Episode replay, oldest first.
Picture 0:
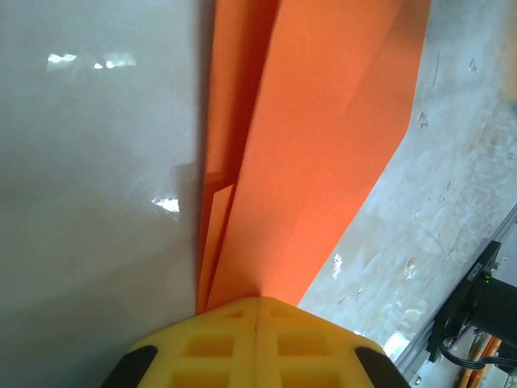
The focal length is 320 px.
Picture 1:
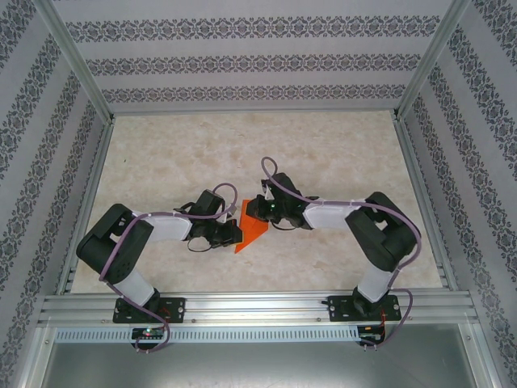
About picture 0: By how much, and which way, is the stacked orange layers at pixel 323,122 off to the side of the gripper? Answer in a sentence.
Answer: I need to move sideways to line up with the stacked orange layers at pixel 323,122, and the move is 0.017 metres to the right.
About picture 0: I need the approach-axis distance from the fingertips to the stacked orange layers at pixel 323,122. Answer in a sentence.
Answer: The gripper's remaining advance to be level with the stacked orange layers at pixel 323,122 is 0.013 metres.
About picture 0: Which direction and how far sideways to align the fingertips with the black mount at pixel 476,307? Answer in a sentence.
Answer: The left/right gap between the gripper fingers and the black mount at pixel 476,307 measures 0.243 metres to the right.
